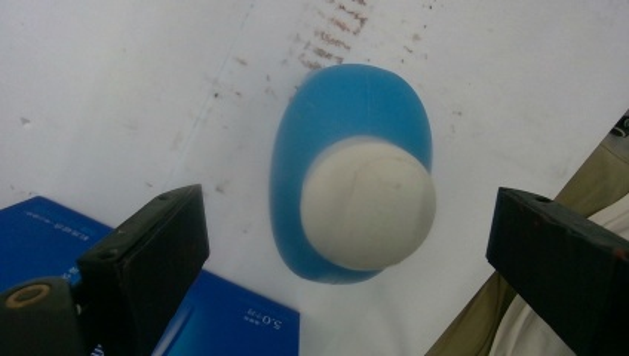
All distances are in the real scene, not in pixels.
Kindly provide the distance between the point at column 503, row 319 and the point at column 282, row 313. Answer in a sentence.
My estimate is 317 mm.

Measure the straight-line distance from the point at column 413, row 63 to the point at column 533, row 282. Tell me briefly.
approx 207 mm

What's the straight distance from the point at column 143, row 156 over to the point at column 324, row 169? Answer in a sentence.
That's roughly 231 mm.

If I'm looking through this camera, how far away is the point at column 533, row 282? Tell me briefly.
About 79 mm.

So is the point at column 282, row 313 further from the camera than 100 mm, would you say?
yep

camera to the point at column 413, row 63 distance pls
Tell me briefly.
250 mm.

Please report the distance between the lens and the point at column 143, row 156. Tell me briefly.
255 mm or so.

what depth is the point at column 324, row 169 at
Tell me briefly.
Approximately 71 mm.

